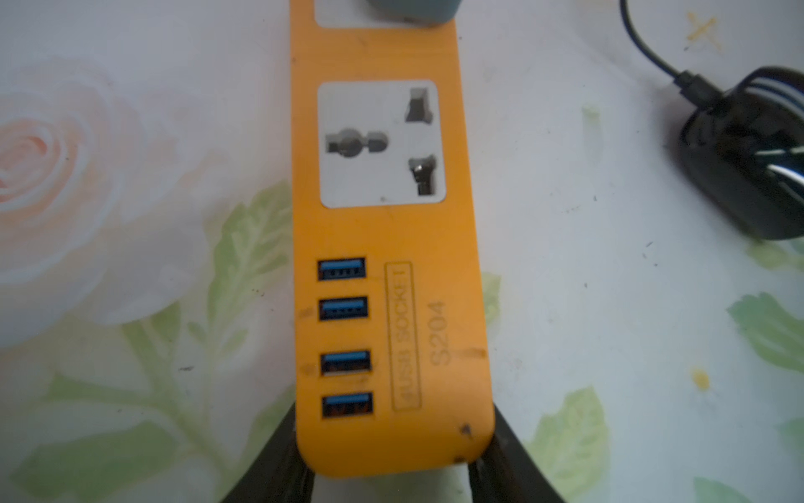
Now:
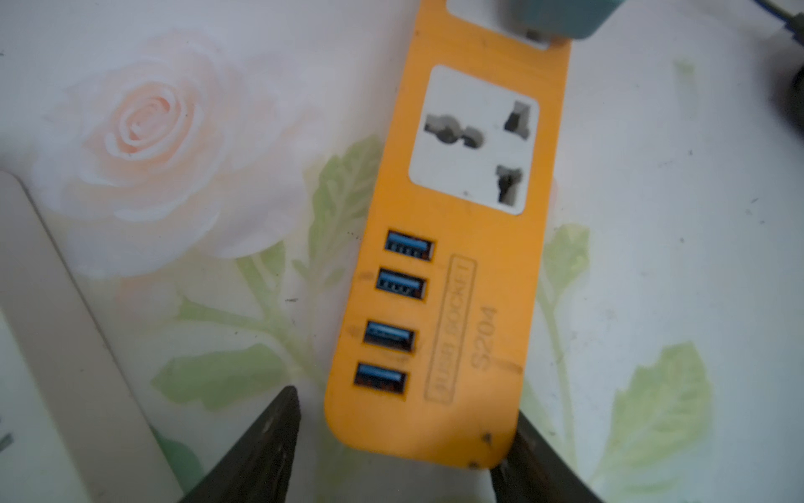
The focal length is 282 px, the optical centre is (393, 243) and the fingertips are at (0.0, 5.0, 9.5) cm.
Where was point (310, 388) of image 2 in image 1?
[206, 468]
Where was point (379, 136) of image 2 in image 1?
[286, 179]
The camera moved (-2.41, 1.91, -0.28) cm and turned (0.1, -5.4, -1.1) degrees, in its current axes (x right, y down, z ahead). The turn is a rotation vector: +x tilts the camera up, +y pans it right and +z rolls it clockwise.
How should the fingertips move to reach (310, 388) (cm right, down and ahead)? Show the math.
Match in image 1: (206, 468)
Lens distortion: small
Corrected for the turn = (206, 468) rotated by (-0.1, 5.4, 1.1) degrees = (238, 453)
Parallax in x = 238 - 310 = -72 px
Pixels from centre = 238 - 393 = -155 px
Depth = (focal length * move right - pixels from centre * move ahead) / parallax = (282 * (-2.41) - (-155) * (-0.28)) / (-72) = (-679.62 - 43.4) / (-72) = -723.02 / (-72) = 10.0 cm
Right of the camera: about -2.9 cm
Down from the camera: about 4.8 cm
Offset = (right, down, depth) - fingertips = (-2.9, 4.8, 10.0) - (0.0, 5.0, 9.5) = (-2.9, -0.2, 0.5) cm
If I closed now, would that point be between the fingertips? maybe
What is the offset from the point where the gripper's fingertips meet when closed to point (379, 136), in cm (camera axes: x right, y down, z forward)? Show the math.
Match in image 1: (286, 179)
Lens distortion: small
Corrected for the turn = (286, 179) rotated by (-0.1, 5.4, 1.1) degrees = (317, 180)
Parallax in x = 317 - 379 = -62 px
Pixels from centre = 317 - 393 = -76 px
Depth = (focal length * move right - pixels from centre * move ahead) / parallax = (282 * (-2.41) - (-76) * (-0.28)) / (-62) = (-679.62 - 21.28) / (-62) = -700.9 / (-62) = 11.3 cm
Right of the camera: about -0.6 cm
Down from the camera: about -4.0 cm
Offset = (right, down, depth) - fingertips = (-0.6, -4.0, 11.3) - (0.0, 5.0, 9.5) = (-0.6, -9.0, 1.8) cm
If I closed now, would that point be between the fingertips? no
